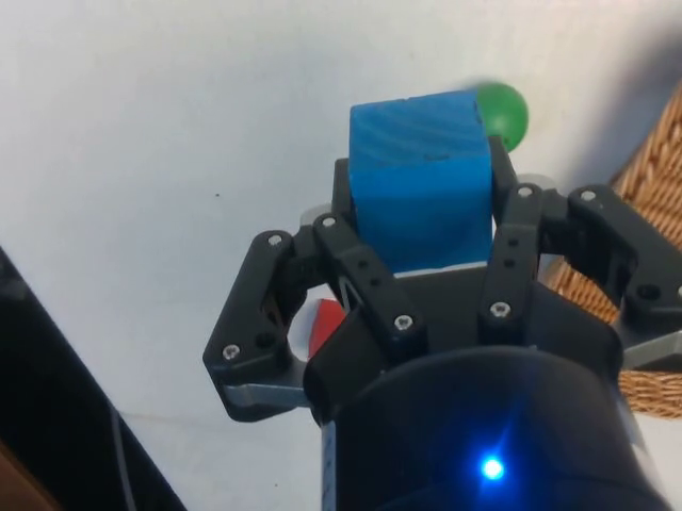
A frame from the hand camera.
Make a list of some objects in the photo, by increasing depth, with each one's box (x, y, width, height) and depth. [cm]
1. wicker basket: [543, 84, 139, 334], 36.9 cm
2. green ball: [476, 83, 53, 68], 37.1 cm
3. red block: [309, 299, 36, 59], 52.1 cm

